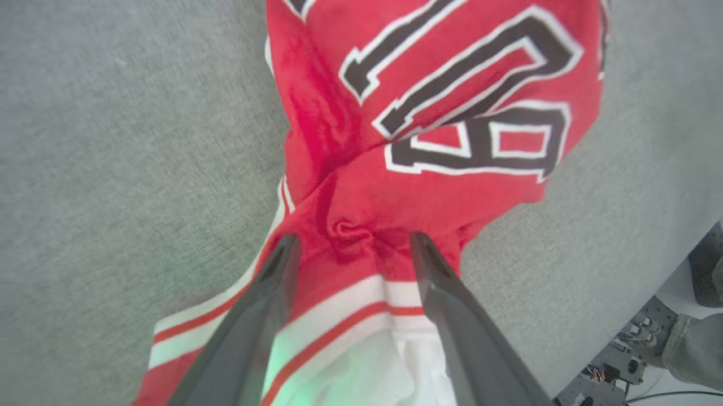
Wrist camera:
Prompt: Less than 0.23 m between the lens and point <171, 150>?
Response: yes

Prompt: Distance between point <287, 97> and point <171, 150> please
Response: 60 mm

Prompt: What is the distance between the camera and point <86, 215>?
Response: 109 mm

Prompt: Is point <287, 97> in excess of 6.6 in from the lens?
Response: no

